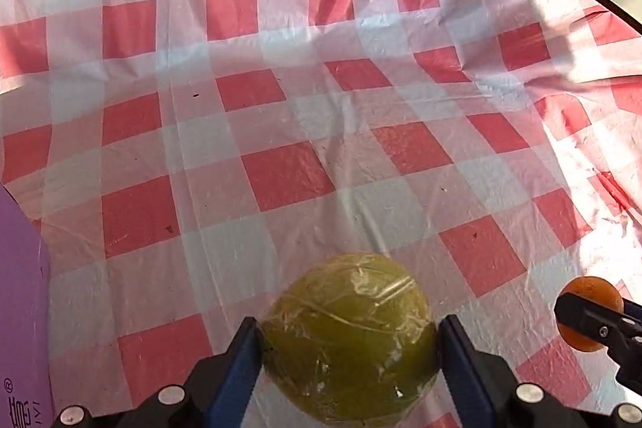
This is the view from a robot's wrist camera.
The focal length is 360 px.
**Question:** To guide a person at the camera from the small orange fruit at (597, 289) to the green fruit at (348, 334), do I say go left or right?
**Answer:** Left

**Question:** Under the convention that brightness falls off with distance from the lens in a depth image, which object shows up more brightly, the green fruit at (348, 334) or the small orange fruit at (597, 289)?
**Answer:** The green fruit

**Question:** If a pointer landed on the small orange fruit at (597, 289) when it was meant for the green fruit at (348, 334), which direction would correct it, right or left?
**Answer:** Left

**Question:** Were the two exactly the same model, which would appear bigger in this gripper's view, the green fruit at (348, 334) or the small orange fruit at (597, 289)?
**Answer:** The green fruit

